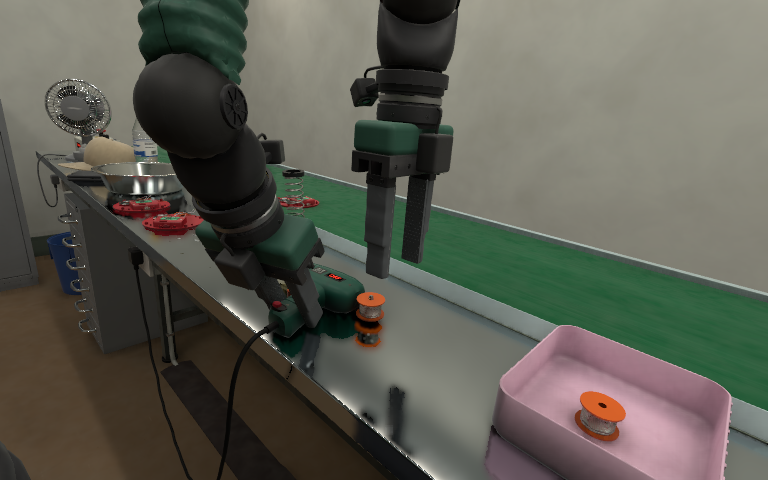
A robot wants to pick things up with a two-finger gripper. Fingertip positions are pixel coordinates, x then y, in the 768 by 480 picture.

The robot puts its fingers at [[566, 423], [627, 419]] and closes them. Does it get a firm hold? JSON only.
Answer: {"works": true}

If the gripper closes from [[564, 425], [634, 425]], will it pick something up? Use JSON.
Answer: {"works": true}

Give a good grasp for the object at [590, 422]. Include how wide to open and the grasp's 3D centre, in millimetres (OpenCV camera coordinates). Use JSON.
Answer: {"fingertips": [[563, 406], [634, 439]], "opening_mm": 58, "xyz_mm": [191, 163, 345]}

